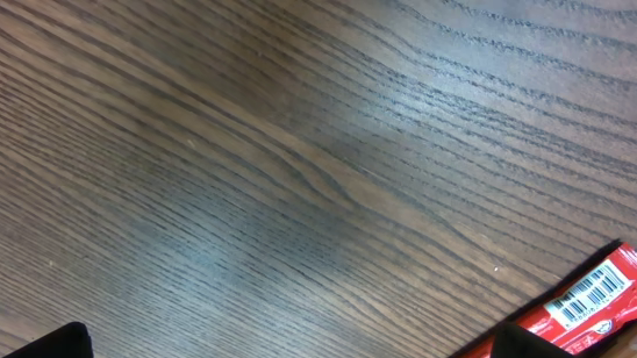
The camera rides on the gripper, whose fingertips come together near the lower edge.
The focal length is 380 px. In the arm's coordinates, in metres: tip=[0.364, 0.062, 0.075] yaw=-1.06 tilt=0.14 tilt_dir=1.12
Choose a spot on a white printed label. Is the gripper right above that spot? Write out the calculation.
White printed label: at (602, 285)
Going straight down, the gripper lands at: (297, 223)
Error right in the picture ≈ 0.134 m
Error up in the picture ≈ -0.020 m
Picture right, in the arm's axes = (cos(yaw), sin(yaw)) = (cos(-1.06), sin(-1.06)) = (0.489, -0.872)
Picture up, in the arm's axes = (-sin(yaw), cos(yaw)) = (0.872, 0.489)
Move = error right × picture right + error up × picture up = 0.134 × (0.489, -0.872) + (-0.020) × (0.872, 0.489) = (0.048, -0.127) m
New position = tip + move = (0.364, 0.062) + (0.048, -0.127) = (0.412, -0.065) m
Distance to move = √(0.048² + (-0.127)²) = 0.136 m
Lined up (within 0.02 m)? 0.136 ≥ 0.02, so no
